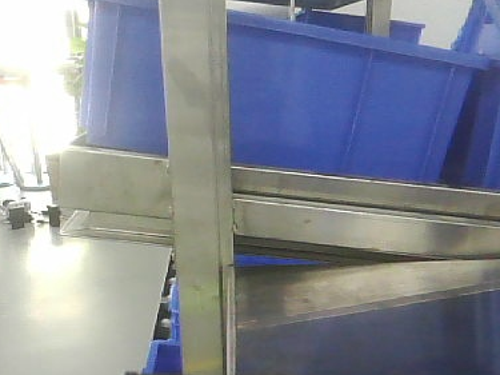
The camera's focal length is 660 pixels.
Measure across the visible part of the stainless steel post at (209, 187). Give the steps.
Real size ≈ 5.9 cm
Edges: (173, 189), (230, 187)
Size in pixels = √((230 - 173)² + (189 - 187)²) = 57 px
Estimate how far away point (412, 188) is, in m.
0.736
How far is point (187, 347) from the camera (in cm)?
62.2
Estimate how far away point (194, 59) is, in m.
0.632
